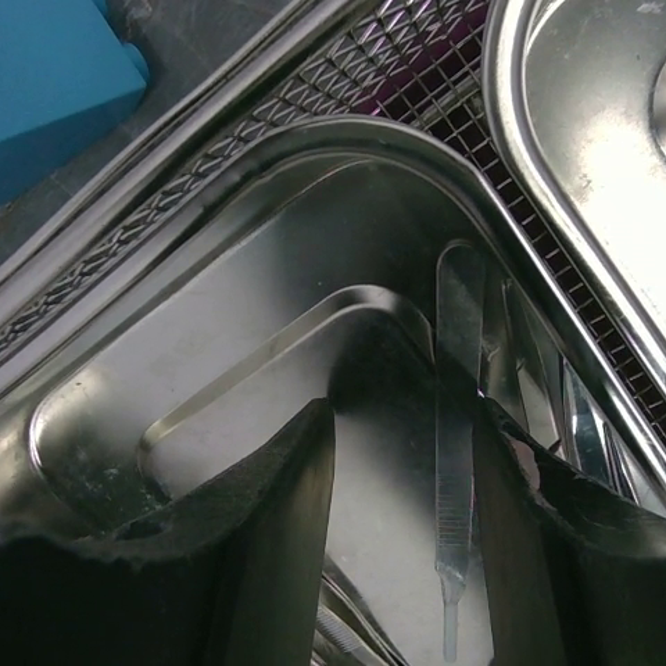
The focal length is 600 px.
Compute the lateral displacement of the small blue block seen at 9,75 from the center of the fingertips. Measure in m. left 0.077 meters
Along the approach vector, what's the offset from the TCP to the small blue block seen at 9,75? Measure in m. 0.035 meters
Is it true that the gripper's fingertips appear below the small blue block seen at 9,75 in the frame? yes
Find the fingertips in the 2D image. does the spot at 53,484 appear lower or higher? lower
